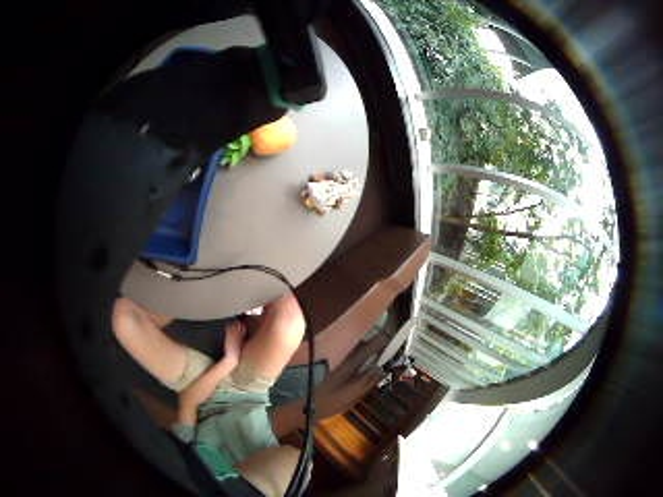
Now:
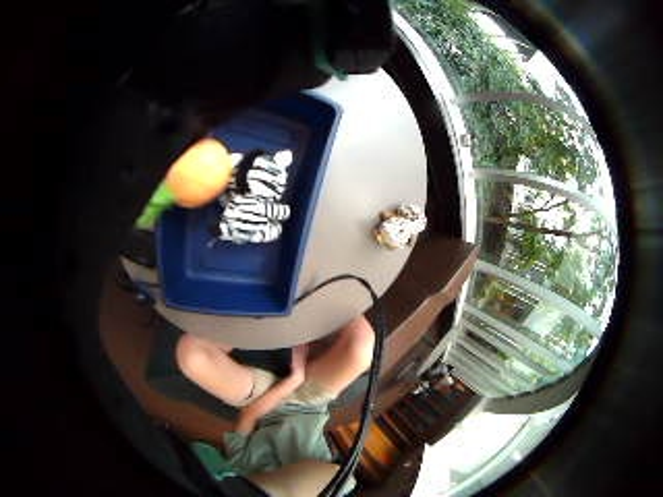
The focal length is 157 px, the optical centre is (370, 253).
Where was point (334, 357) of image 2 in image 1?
[264, 338]
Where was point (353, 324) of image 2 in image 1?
[282, 300]
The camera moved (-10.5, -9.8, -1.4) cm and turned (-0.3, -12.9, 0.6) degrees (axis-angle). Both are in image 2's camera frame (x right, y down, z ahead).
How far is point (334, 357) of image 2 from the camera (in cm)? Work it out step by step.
In image 1: (264, 338)
Lens distortion: too large to triangulate
Estimated depth ≈ 45.4 cm
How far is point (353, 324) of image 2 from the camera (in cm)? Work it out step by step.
In image 1: (282, 300)
Lens distortion: too large to triangulate
Estimated depth ≈ 50.9 cm
